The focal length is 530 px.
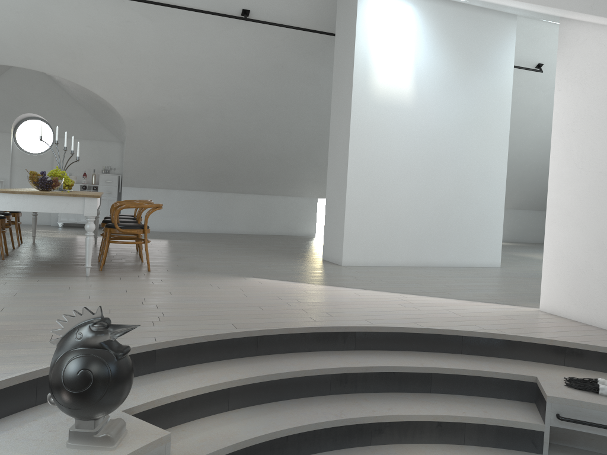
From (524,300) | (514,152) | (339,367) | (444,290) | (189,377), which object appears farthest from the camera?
(514,152)

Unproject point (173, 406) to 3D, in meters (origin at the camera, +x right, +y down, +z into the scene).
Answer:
(-0.67, 1.01, 2.73)

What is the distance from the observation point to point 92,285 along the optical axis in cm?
469

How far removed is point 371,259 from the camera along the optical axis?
7264mm

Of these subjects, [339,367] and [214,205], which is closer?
[339,367]

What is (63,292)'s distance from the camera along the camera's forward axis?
4283mm

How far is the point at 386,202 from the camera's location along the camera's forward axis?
24.0 ft

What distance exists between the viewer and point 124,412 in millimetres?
2501

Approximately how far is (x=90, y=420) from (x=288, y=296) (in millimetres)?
2669

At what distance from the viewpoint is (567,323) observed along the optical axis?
13.9 ft

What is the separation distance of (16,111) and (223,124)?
425cm

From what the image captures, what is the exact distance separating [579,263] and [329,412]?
260cm

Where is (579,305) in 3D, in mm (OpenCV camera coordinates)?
(2264, 774, 4311)

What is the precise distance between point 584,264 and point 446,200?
342 cm

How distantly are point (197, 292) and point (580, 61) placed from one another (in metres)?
3.81

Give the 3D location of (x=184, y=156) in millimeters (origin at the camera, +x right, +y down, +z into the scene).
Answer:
(-2359, -1093, 10431)

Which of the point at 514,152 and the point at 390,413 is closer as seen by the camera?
the point at 390,413

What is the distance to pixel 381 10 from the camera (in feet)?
23.4

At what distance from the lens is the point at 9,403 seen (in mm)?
2366

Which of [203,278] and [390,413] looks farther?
[203,278]

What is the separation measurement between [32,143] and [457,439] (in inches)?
1795

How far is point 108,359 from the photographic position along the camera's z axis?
6.89 feet

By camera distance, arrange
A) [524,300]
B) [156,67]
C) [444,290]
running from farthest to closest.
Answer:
[156,67] → [444,290] → [524,300]
